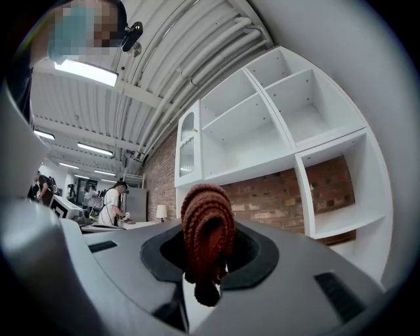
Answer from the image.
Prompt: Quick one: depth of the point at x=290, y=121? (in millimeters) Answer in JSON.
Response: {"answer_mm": 460}

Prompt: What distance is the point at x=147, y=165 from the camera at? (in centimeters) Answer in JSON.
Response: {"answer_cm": 293.6}

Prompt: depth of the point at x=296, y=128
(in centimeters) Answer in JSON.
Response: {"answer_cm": 43.2}

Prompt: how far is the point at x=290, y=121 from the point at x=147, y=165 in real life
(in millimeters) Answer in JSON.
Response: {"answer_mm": 3572}

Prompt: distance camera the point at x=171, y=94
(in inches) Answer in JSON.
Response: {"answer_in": 45.9}

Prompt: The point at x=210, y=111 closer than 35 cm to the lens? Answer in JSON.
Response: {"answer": false}

